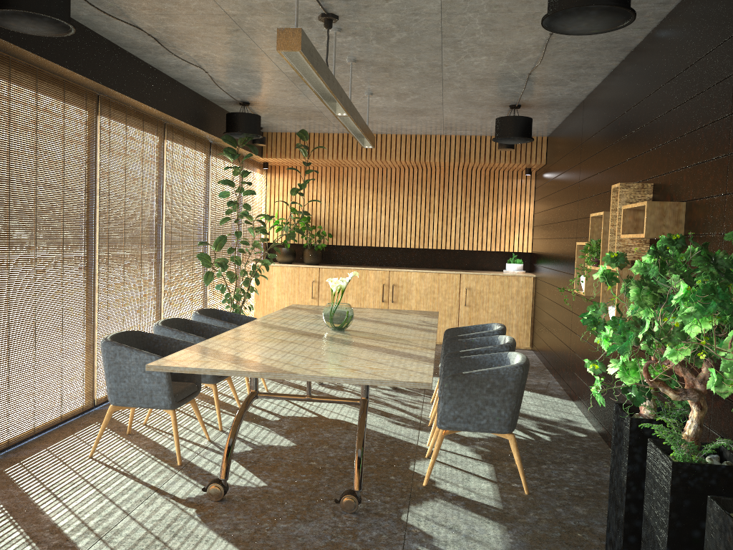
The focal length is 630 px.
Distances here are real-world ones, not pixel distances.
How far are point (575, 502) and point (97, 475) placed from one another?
3.41m

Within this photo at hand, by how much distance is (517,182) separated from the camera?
36.9ft

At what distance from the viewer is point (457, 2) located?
4.56 metres

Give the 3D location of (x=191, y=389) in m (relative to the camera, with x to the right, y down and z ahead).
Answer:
(-1.44, 0.95, 5.24)

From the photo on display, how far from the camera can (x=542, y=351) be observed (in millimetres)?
9585

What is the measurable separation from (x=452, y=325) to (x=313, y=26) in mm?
6694

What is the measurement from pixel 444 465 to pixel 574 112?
500 cm

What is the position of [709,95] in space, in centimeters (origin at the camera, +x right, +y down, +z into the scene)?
(206, -108, 381)

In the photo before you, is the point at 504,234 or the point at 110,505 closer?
the point at 110,505

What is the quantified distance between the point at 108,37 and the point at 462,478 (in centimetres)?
485

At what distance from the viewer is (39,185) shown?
526cm

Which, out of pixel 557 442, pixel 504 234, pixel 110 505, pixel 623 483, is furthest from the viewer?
pixel 504 234

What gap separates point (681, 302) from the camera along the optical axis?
2.31 metres

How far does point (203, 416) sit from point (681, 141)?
15.5ft

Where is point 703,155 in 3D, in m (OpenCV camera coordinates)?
(2.05, -0.73, 3.86)

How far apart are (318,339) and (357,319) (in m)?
1.38

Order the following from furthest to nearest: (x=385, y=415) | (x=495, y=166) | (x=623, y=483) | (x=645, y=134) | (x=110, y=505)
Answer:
(x=495, y=166) > (x=385, y=415) > (x=645, y=134) > (x=110, y=505) > (x=623, y=483)

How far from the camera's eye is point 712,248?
12.0 feet

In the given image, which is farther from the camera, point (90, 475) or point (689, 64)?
point (90, 475)

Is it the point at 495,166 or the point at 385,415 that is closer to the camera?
the point at 385,415

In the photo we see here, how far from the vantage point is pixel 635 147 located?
17.3 ft

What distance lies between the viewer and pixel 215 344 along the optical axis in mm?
4882

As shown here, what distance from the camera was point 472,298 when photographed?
427 inches
